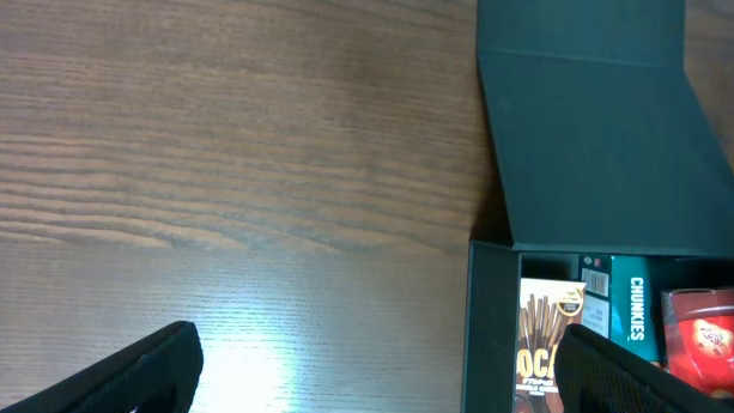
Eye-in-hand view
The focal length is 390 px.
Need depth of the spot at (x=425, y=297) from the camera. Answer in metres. 0.327 metres
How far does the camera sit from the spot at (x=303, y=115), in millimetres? 317 millimetres
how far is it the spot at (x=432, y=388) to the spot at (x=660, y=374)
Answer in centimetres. 29.0 centimetres
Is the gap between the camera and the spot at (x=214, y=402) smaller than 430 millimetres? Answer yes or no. yes
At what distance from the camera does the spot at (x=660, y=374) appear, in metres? 0.066 metres
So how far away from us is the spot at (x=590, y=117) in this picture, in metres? 0.309 metres
